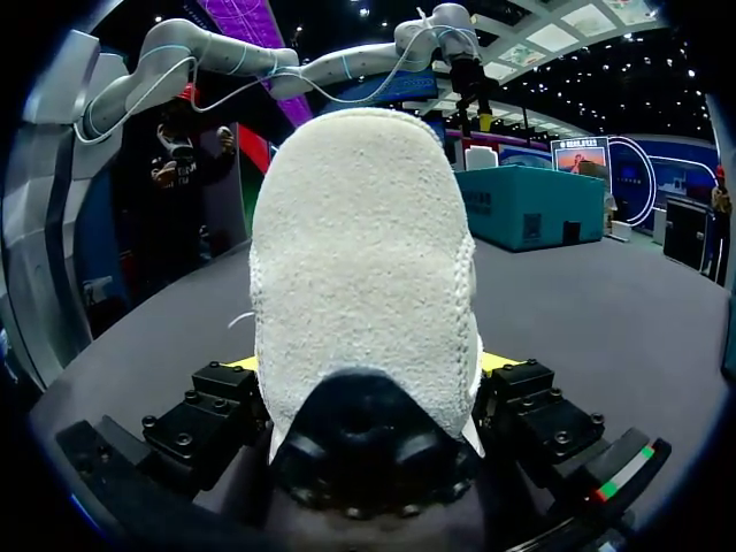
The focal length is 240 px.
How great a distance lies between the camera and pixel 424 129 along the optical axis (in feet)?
0.215

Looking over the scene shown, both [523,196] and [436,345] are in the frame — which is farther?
[523,196]

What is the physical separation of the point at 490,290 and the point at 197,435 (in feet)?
0.855

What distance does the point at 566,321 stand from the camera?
6.12 inches

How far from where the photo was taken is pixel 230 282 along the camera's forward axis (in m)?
0.330

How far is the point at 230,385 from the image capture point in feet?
0.203

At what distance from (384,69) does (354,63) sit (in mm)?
84

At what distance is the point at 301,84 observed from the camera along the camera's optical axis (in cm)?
53.5

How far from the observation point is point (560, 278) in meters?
0.236

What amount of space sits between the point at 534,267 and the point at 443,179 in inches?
11.76

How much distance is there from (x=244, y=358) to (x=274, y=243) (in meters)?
0.141

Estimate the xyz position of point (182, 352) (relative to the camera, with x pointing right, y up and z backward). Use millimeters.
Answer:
(-167, -77, -155)

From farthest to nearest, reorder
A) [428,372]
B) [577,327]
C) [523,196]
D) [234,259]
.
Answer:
[234,259]
[523,196]
[577,327]
[428,372]

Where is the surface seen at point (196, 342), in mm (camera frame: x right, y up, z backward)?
(-161, -71, -172)

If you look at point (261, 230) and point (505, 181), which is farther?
point (505, 181)

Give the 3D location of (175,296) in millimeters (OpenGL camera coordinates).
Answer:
(-306, -49, -284)

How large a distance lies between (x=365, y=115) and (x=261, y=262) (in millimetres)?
51

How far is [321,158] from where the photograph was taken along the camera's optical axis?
0.059 meters

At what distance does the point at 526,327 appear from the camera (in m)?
0.163

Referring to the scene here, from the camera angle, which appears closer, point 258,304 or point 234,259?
point 258,304

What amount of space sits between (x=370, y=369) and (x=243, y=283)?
32.7cm

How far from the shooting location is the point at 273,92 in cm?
54.1

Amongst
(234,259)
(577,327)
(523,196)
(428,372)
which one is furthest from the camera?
(234,259)
